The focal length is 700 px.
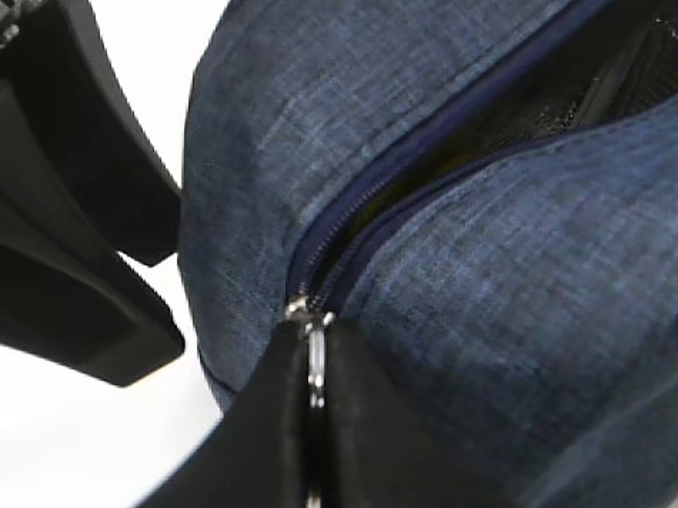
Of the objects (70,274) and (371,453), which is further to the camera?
(70,274)

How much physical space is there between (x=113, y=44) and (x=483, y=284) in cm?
45.3

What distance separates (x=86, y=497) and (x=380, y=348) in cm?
21.9

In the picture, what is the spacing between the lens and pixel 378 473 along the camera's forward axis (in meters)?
0.076

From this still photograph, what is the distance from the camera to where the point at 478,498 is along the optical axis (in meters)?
0.071

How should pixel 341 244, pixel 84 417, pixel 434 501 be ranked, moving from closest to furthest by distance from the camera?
pixel 434 501
pixel 341 244
pixel 84 417

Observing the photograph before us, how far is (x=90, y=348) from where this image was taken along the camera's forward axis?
0.543 ft

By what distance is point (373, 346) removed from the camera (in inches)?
4.35

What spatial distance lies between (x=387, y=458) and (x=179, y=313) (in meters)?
0.270

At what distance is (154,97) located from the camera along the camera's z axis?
1.460 ft

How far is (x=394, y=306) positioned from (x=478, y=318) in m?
0.013

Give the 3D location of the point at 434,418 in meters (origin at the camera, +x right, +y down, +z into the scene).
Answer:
(0.015, 0.025, 0.110)

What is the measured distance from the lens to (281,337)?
0.359 ft

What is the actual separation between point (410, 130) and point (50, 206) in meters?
0.081

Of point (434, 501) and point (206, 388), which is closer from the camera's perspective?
point (434, 501)

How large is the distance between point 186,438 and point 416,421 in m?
0.226

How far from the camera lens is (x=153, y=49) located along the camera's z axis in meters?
0.482

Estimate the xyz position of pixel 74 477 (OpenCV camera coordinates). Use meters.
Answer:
(-0.108, 0.091, 0.289)

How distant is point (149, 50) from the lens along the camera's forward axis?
1.577 feet

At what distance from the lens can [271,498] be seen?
0.232 ft

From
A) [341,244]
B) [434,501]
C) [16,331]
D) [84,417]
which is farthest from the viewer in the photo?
[84,417]

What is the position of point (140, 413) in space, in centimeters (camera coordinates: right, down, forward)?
(-8.5, 6.8, 30.4)
